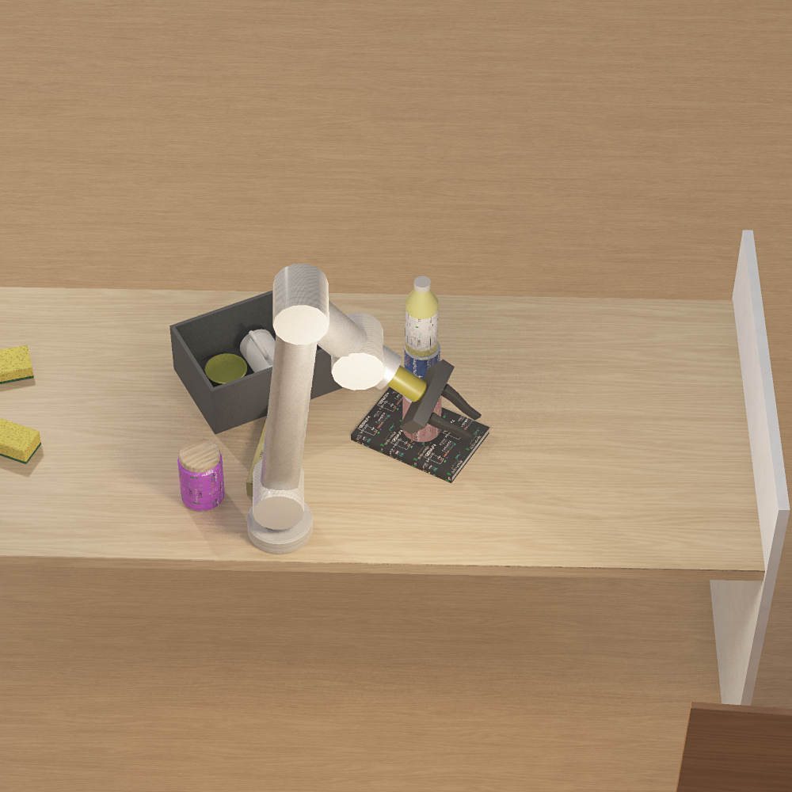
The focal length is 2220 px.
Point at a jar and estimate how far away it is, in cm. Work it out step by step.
Location: (200, 474)
Opposite edges: (198, 438), (203, 510)
Size in the image = √((203 - 198)² + (510 - 438)²) = 72 px
True size ≈ 13.8 cm
Distance = focal length × true size / size in the image = 2220 × 13.8 / 72 = 425.5 cm
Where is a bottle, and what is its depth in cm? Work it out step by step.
Location: (421, 318)
Opposite edges: (405, 316), (437, 316)
Size in the image = 437 - 405 = 32 px
True size ≈ 5.7 cm
Distance = focal length × true size / size in the image = 2220 × 5.7 / 32 = 395.4 cm
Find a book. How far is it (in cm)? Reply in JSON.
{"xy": [419, 455], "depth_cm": 423.8}
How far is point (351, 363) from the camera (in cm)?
383.7
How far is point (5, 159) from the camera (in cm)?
581.1
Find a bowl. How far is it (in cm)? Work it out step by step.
Location: (226, 368)
Opposite edges: (206, 374), (244, 361)
Size in the image = √((244 - 206)² + (374 - 361)²) = 40 px
True size ≈ 7.8 cm
Distance = focal length × true size / size in the image = 2220 × 7.8 / 40 = 432.9 cm
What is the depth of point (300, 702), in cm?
461.3
